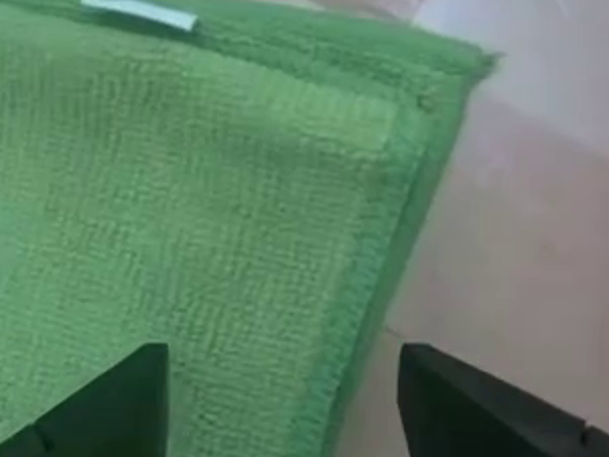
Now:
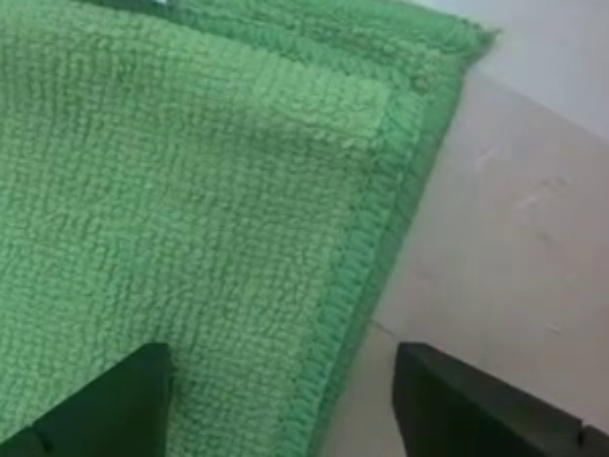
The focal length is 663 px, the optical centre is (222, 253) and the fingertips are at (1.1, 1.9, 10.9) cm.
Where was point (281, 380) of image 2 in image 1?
[294, 381]
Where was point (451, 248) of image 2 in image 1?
[456, 255]
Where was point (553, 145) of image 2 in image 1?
[551, 157]
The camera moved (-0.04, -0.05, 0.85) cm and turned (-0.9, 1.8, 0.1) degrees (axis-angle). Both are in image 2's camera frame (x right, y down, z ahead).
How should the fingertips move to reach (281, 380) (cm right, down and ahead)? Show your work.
In image 1: (294, 381)
Lens distortion: small, but the shift is too small to rely on once the turn is undone
Depth by eye ≈ 11.1 cm
Right of the camera = (x - centre x) × depth / focal length = (281 - 222) × 11.1 / 663 = 1.0 cm
Down from the camera = (y - centre y) × depth / focal length = (380 - 253) × 11.1 / 663 = 2.1 cm
From the fingertips = (right, down, depth) - fingertips = (1.0, 2.1, 11.1) - (1.1, 1.9, 10.9) = (-0.1, 0.2, 0.2) cm
If I closed now, would that point be between the fingertips? yes
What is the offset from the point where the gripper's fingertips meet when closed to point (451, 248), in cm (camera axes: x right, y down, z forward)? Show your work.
In image 1: (456, 255)
Lens distortion: small
Corrected for the turn = (456, 255) rotated by (0.9, -1.8, -0.1) degrees = (433, 244)
Shift in x = 433 - 451 = -18 px
Pixels from centre = 433 - 222 = 211 px
Depth = (focal length × move right - pixels from centre × move ahead) / shift = (663 × (-0.04) - 211 × 0.85) / (-18) = (-26.52 - 179.35) / (-18) = -205.87 / (-18) = 11.4 cm
Right of the camera = (x - centre x) × depth / focal length = (451 - 222) × 11.4 / 663 = 3.9 cm
Down from the camera = (y - centre y) × depth / focal length = (248 - 253) × 11.4 / 663 = -0.1 cm
From the fingertips = (right, down, depth) - fingertips = (3.9, -0.1, 11.4) - (1.1, 1.9, 10.9) = (2.8, -2.0, 0.5) cm
If I closed now, would that point be between the fingertips? maybe
